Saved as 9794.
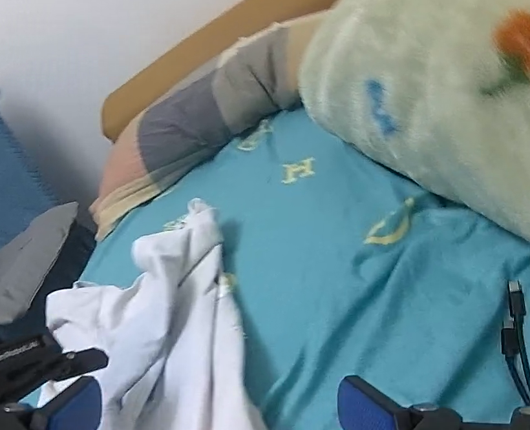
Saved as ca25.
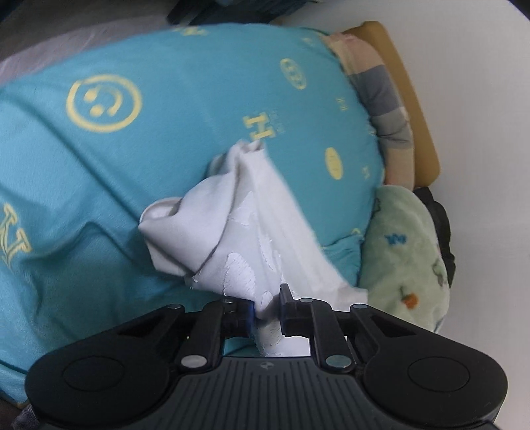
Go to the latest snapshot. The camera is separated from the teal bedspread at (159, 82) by 229 millimeters.
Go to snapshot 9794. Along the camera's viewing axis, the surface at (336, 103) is 411 millimeters out.
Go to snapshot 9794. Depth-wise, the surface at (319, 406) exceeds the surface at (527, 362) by 44 millimeters.
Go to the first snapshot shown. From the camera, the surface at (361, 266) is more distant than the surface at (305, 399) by 78 millimeters.
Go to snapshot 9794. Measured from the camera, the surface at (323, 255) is 389 millimeters away.
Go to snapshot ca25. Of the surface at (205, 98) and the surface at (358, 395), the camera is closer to the surface at (358, 395).
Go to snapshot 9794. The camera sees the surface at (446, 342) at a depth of 255 millimeters.
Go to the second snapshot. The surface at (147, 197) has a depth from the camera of 215 millimeters.
